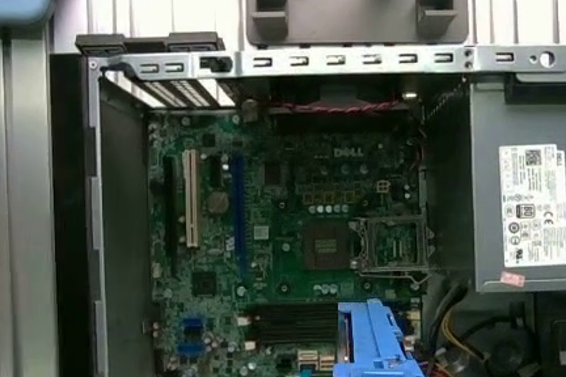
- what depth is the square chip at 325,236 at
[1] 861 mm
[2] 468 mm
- [2] 468 mm
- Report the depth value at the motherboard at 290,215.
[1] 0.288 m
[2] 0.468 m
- [2] 0.468 m
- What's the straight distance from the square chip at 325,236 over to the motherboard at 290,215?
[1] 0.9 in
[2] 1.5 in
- [2] 1.5 in
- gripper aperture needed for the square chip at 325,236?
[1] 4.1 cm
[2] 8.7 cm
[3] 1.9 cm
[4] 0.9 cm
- [1] 4.1 cm
